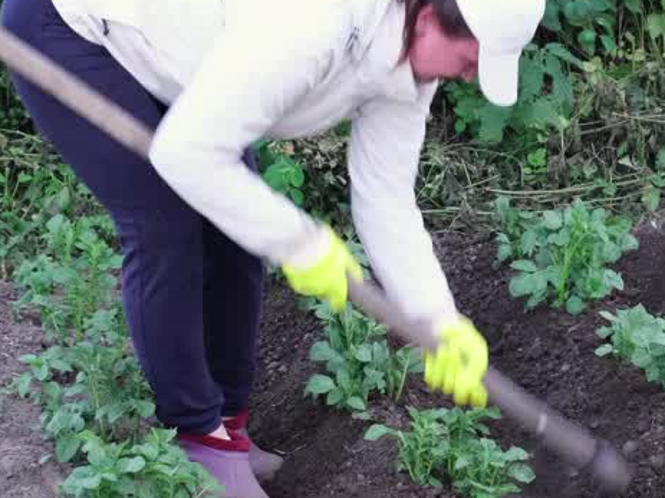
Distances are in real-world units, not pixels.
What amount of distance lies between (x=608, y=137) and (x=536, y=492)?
2.11 metres

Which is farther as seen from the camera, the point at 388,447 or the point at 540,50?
the point at 540,50

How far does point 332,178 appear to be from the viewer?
5798 mm

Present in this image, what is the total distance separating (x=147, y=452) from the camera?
3.67m

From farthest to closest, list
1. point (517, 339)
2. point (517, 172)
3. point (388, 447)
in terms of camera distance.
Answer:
point (517, 172) > point (517, 339) > point (388, 447)

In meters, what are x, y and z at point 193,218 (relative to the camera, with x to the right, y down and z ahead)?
(-0.29, -0.06, 3.63)

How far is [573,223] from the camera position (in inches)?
194

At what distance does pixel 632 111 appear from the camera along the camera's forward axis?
240 inches

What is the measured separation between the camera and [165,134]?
3047 millimetres

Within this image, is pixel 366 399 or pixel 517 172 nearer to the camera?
pixel 366 399

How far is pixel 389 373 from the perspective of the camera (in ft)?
14.5

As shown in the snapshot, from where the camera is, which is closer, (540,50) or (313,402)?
(313,402)

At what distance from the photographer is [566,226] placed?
16.3ft

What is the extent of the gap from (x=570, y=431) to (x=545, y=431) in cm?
12

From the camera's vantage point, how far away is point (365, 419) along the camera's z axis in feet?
14.3

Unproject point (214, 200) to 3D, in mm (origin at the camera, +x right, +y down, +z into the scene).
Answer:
(-209, -87, 3058)

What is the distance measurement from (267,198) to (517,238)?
8.19 feet

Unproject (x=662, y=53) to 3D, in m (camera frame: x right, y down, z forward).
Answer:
(1.21, -0.72, 6.26)

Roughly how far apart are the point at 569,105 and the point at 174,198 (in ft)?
8.59

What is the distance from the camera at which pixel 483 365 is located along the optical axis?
11.2 feet

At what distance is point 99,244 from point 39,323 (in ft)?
1.06

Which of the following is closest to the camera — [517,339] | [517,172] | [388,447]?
[388,447]

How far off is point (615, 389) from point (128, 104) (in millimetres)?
1708
